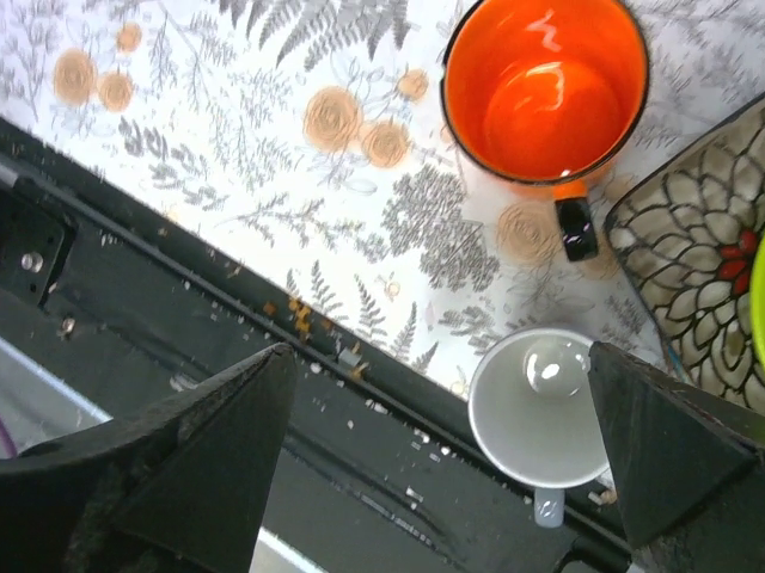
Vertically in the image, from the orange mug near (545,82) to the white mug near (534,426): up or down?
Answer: down
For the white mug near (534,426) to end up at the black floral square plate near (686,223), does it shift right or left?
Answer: right
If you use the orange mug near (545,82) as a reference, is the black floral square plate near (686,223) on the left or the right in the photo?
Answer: right
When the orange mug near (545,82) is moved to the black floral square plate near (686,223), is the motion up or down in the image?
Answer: down
